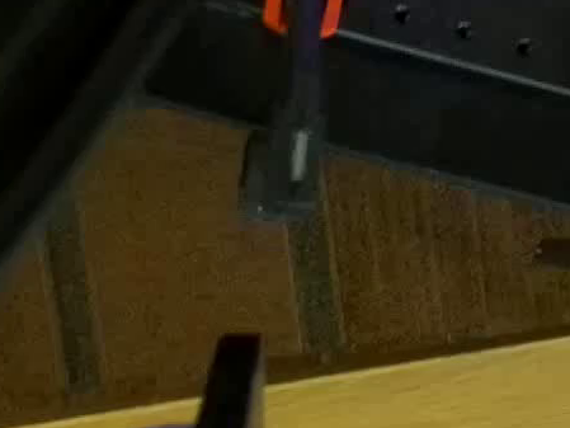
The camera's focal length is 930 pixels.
(1) Compute the depth of pixel (145, 415) in camera coordinates. No need to be exact.
Solution: 460 millimetres
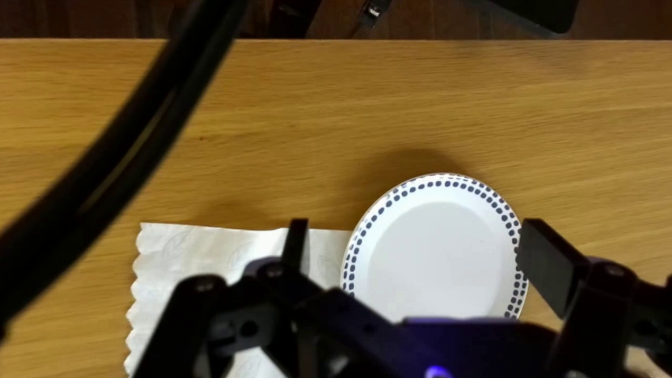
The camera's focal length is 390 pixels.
(2) Compute the depth of the white napkin at (210, 252) in camera coordinates. No need to be exact.
Solution: 431 millimetres
